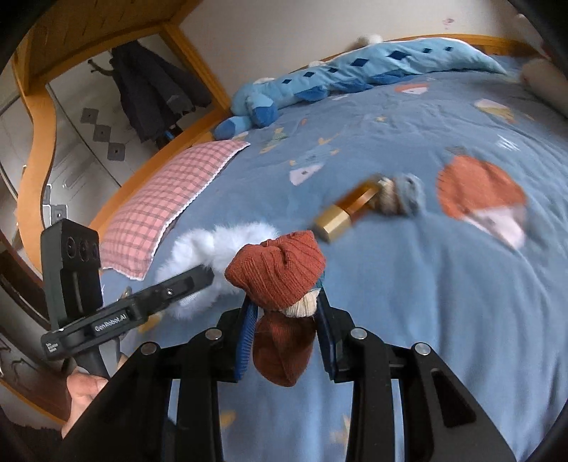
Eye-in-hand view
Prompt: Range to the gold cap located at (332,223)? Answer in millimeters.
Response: 249

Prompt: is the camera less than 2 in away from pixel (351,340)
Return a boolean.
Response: false

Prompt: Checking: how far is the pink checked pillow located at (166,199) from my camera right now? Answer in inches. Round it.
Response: 23

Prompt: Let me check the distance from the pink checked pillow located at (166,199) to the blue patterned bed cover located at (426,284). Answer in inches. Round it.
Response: 26

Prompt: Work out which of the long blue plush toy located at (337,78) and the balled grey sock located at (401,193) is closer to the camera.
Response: balled grey sock

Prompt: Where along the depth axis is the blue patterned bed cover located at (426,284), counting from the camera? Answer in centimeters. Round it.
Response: 16

